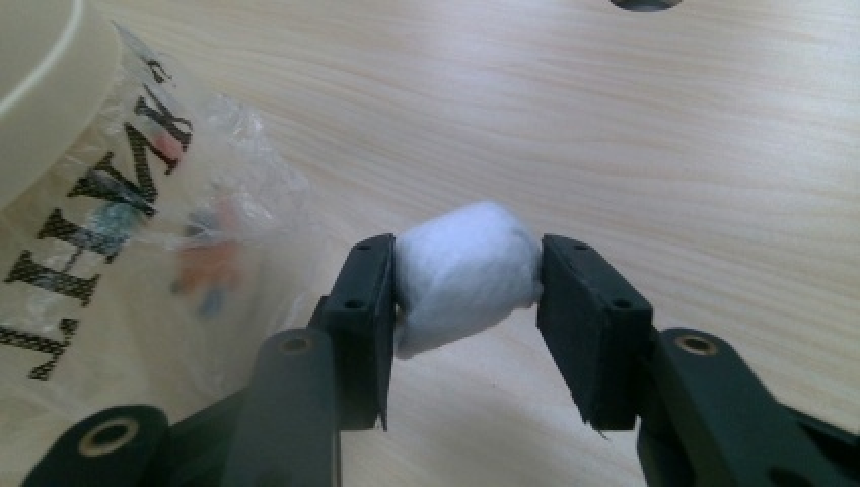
Query: i wonder if the white cotton ball at pixel column 467, row 258 is wider than 52 mm
(Y/N)
Result: N
